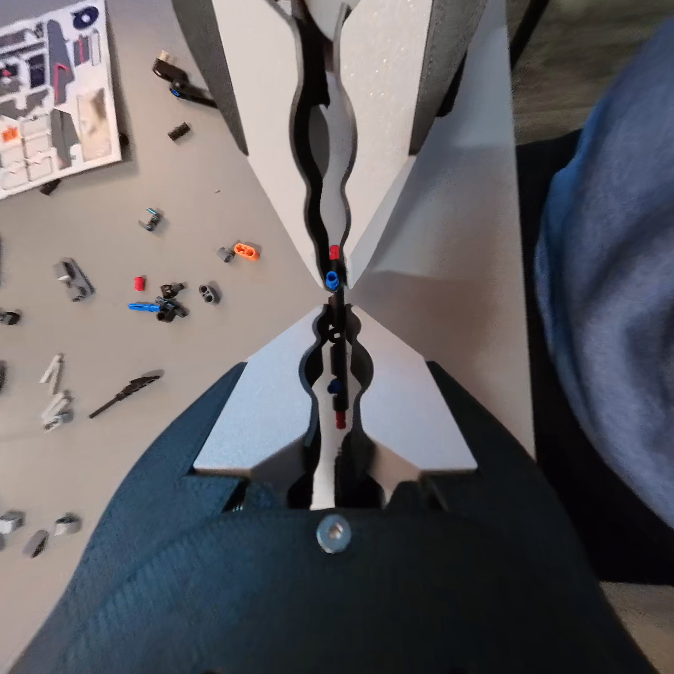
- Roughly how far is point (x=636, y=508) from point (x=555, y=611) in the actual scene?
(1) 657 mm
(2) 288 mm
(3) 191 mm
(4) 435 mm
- (2) 288 mm
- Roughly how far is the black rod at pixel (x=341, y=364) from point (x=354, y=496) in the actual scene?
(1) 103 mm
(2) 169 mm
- (1) 103 mm
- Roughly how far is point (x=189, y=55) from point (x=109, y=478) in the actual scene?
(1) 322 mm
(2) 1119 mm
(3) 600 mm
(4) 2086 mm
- (1) 322 mm
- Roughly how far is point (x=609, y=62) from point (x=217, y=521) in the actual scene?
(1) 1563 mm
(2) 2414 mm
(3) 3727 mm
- (1) 1563 mm
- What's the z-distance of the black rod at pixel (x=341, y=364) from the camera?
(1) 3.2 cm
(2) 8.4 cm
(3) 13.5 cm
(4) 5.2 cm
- (3) 13.5 cm
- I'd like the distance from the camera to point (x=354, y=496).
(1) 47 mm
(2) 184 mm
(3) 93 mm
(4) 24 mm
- (2) 184 mm
